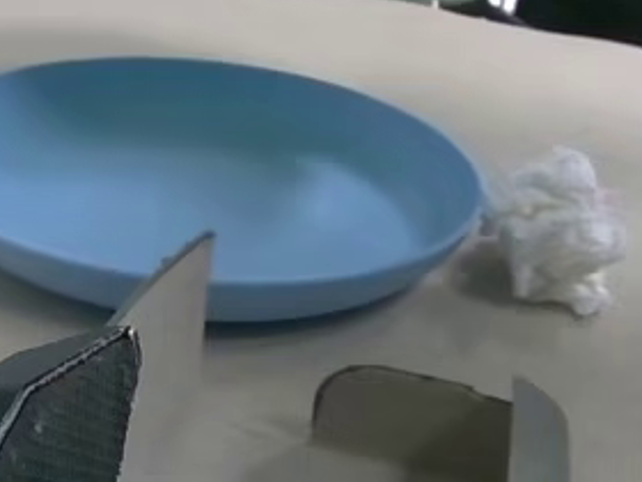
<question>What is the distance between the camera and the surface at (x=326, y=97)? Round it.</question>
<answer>Depth: 37 cm.</answer>
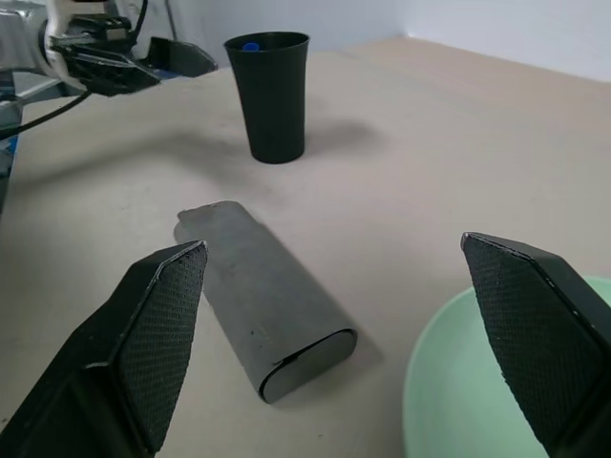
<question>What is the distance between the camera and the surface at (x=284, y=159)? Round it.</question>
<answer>Depth: 38 cm.</answer>
